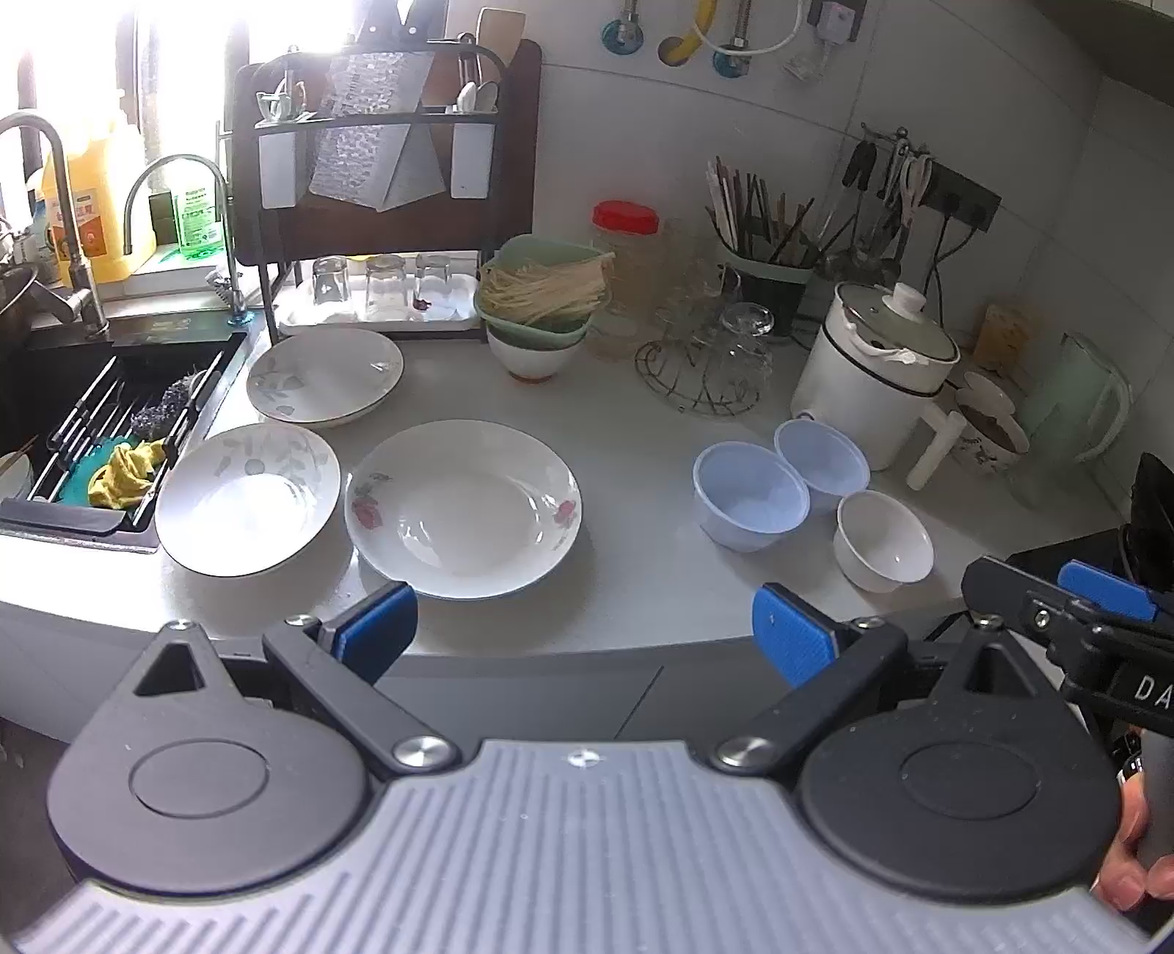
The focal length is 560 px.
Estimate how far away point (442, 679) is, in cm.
40.1
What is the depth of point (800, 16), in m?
0.549
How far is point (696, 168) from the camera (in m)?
0.719
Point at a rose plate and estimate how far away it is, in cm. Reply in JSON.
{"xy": [464, 508], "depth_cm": 48.9}
